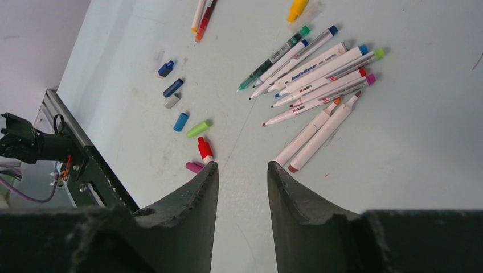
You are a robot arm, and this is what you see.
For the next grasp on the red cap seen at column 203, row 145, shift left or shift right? left
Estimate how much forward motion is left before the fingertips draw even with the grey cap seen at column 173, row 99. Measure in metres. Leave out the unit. 0.229
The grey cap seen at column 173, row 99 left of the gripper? Yes
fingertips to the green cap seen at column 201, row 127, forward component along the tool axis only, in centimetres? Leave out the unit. 16.0
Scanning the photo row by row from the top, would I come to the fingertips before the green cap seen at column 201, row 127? No
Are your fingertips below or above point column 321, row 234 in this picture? Above
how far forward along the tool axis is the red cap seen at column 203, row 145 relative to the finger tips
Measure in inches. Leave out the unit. 5.3
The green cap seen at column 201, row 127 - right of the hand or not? No
